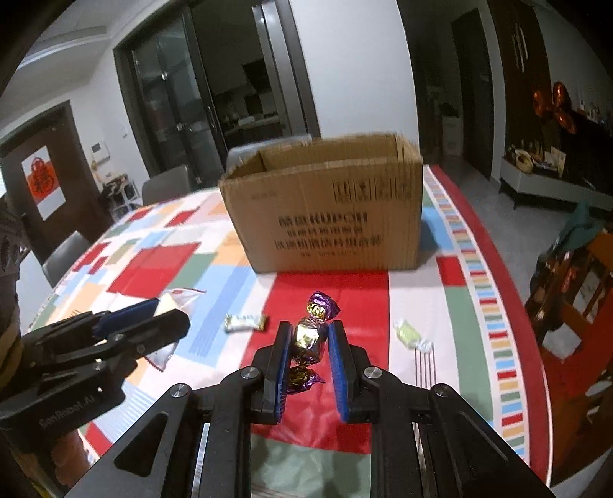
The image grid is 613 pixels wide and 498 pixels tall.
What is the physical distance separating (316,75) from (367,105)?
343 millimetres

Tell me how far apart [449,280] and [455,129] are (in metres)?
3.488

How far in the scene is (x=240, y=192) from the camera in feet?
0.844

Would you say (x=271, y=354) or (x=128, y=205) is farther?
(x=128, y=205)

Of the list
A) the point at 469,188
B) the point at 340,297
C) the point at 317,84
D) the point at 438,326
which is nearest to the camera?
the point at 438,326

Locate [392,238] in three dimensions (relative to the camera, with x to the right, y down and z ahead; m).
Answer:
(0.097, -0.030, 0.265)

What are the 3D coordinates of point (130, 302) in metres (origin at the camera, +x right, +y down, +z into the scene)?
(-0.359, 0.077, 0.366)

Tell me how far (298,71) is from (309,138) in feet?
2.543

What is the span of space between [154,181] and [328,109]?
102.9 cm

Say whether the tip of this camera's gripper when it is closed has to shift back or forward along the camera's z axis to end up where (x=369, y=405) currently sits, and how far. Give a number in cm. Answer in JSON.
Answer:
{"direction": "back", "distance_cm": 6.2}

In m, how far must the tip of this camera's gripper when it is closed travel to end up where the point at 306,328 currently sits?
0.015

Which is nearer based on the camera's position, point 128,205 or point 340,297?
point 340,297

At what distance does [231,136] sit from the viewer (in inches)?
119.94

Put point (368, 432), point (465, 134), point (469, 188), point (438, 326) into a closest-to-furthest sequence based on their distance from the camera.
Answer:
point (368, 432) → point (438, 326) → point (469, 188) → point (465, 134)

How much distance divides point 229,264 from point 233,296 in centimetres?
8.3

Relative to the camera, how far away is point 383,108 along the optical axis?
42.91 inches

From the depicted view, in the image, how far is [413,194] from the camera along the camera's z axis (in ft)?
0.726

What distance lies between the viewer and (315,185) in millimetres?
237

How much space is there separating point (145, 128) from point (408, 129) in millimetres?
2109

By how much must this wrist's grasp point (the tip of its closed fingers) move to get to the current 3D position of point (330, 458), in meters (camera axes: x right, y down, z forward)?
(0.016, 0.128, 0.020)

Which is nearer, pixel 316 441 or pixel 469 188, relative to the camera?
pixel 316 441

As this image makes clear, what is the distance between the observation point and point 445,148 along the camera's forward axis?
2727 millimetres

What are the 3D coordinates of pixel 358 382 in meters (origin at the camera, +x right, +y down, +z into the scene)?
(0.017, 0.042, 0.075)

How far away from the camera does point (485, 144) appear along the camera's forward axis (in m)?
1.937

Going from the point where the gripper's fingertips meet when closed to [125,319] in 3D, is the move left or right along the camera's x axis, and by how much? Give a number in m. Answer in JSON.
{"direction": "left", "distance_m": 0.128}

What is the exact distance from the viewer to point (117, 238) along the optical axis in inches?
27.94

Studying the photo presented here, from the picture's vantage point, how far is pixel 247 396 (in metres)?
0.069
